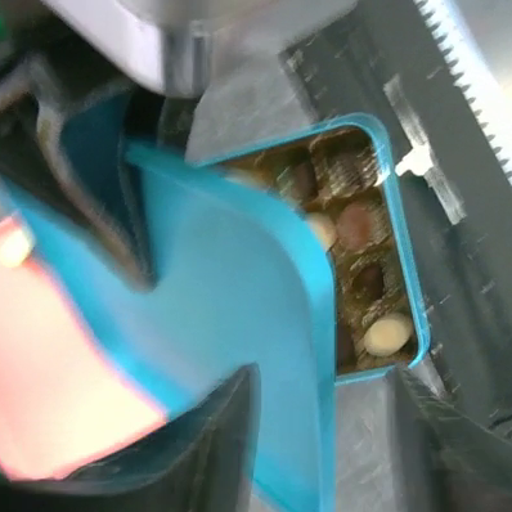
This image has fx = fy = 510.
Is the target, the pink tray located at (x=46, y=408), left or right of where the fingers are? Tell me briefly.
My answer: left.
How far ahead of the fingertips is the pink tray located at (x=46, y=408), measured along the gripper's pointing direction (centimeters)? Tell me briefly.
14.6 centimetres in the pointing direction.
